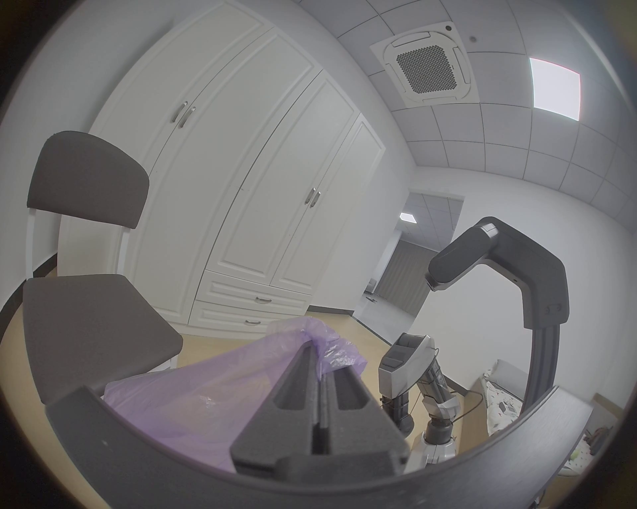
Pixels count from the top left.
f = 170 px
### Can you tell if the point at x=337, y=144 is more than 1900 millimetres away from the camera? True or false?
False

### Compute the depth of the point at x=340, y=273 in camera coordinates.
Approx. 2279 millimetres

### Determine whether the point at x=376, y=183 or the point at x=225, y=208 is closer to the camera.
The point at x=225, y=208

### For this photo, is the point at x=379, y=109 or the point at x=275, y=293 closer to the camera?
The point at x=275, y=293

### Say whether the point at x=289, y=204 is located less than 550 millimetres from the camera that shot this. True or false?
False

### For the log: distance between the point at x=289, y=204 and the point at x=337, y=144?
Approx. 514 millimetres

